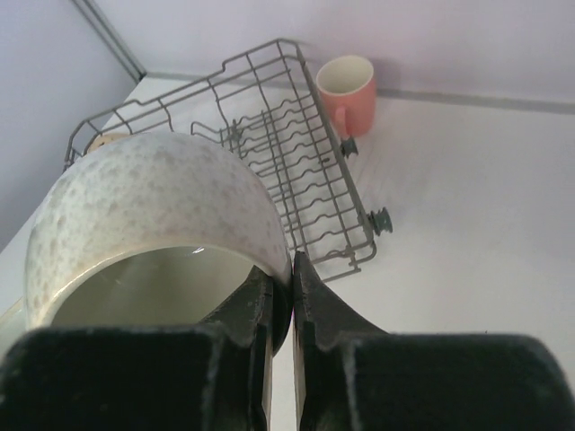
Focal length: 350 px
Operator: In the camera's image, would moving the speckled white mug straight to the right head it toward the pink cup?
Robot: Yes
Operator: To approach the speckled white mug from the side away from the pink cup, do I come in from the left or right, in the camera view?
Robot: Left
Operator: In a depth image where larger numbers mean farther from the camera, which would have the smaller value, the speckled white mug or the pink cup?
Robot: The speckled white mug
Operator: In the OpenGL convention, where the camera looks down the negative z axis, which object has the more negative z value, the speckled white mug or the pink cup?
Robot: The pink cup
